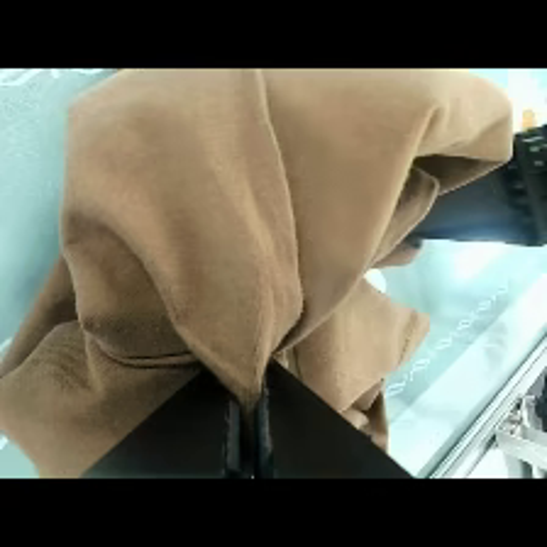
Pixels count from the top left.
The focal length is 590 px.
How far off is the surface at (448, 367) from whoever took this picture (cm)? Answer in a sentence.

The distance between the lens and the surface at (448, 367) is 42.4 centimeters.

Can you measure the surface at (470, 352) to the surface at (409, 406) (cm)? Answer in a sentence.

Measured in 3D, the distance from the surface at (470, 352) to the surface at (409, 406) is 8.9 centimeters.

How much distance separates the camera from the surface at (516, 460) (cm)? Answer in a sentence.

Looking through the camera, the surface at (516, 460) is about 48.4 centimeters away.

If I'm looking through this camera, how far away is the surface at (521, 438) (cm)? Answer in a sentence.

From where the picture was taken, the surface at (521, 438) is about 43.4 centimeters away.

